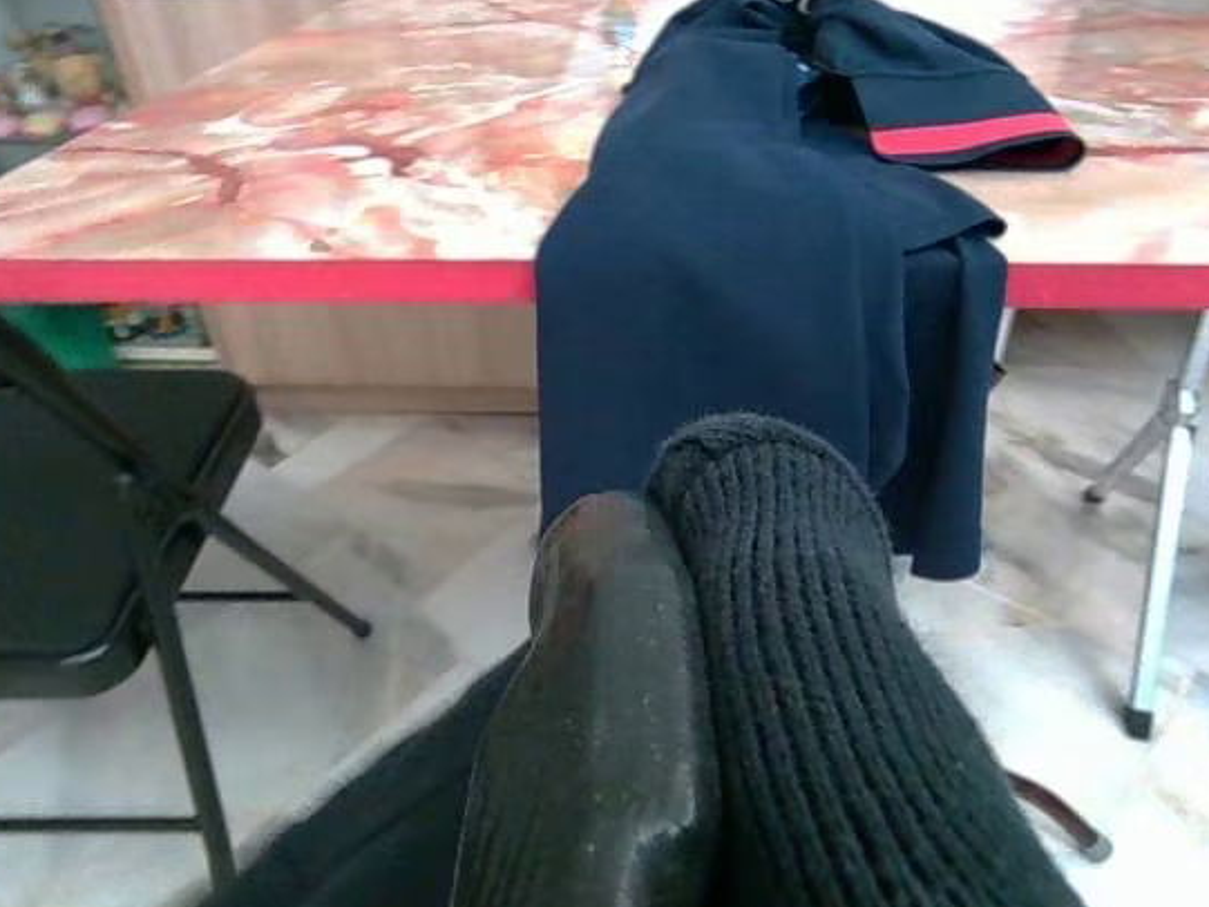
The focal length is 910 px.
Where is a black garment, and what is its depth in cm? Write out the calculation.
Position in the image: (745, 258)
Opposite edges: (561, 215), (994, 323)
Size in the image = sqrt((994 - 561)^2 + (323 - 215)^2) = 446 px
Physical size: about 16.2 cm
Distance = focal length * physical size / size in the image = 910 * 16.2 / 446 = 33.1 cm
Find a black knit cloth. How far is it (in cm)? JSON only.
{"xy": [870, 753], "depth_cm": 5.6}
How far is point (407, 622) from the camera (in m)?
1.199
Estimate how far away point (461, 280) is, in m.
0.370
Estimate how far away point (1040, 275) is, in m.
0.337
